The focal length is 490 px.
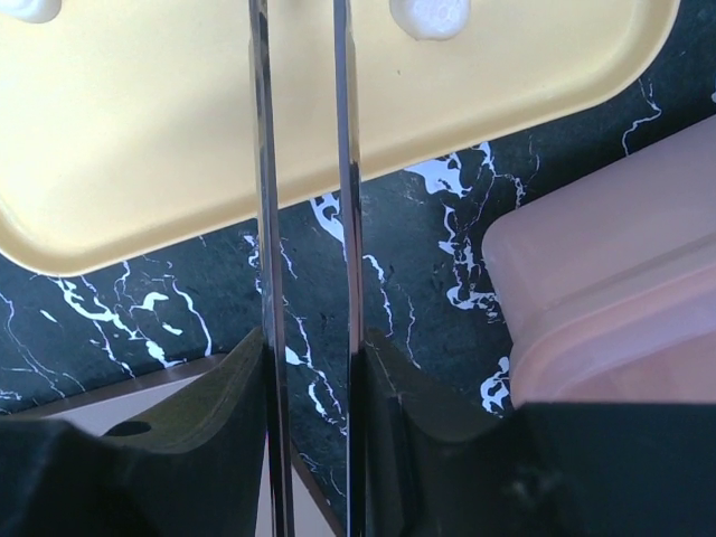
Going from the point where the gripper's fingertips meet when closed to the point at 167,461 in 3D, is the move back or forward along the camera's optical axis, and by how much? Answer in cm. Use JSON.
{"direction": "back", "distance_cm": 10.3}

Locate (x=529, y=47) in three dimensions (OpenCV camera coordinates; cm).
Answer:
(6.8, -8.9, 20.0)

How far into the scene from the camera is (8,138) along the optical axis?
0.21 m

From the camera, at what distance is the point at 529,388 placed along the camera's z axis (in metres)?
0.14

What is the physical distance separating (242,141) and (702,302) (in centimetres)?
17.4

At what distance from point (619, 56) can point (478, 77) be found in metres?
0.06

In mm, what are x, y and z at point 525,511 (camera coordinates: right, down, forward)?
(14, 20, 41)

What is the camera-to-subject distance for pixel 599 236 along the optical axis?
0.571 ft

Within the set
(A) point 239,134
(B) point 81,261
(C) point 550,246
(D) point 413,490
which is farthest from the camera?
(B) point 81,261

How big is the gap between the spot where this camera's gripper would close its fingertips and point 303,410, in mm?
162

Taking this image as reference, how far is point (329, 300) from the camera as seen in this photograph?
10.13 inches

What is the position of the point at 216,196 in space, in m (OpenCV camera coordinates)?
(-0.067, -0.034, 0.223)

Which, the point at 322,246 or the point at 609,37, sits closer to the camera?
the point at 609,37

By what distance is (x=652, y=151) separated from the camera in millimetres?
207

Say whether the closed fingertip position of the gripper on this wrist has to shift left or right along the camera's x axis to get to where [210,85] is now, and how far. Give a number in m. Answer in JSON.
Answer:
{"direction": "left", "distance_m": 0.049}

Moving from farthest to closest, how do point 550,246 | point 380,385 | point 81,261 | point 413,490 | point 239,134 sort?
point 81,261 → point 239,134 → point 550,246 → point 380,385 → point 413,490

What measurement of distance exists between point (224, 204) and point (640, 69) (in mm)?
180

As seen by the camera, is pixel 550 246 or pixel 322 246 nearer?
pixel 550 246

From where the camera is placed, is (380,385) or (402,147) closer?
(380,385)

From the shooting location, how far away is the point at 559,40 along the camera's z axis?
199mm

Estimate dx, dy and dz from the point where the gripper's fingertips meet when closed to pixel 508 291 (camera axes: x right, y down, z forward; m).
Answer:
(0.073, -0.011, 0.050)

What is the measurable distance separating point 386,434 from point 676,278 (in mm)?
91

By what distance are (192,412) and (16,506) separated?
0.05 meters

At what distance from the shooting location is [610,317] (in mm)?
130

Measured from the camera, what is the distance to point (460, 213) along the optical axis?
23.6cm

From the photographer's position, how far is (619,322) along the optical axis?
0.13m

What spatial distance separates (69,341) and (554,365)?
25.5cm
